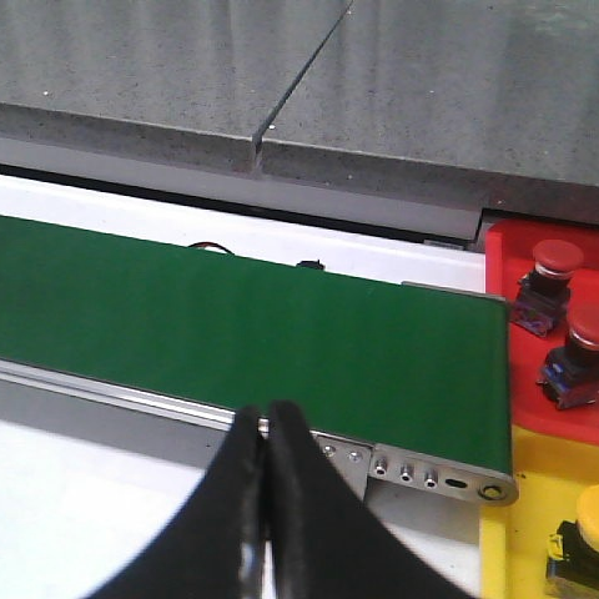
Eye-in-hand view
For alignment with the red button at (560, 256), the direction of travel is right.
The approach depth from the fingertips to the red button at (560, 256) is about 0.359 m.
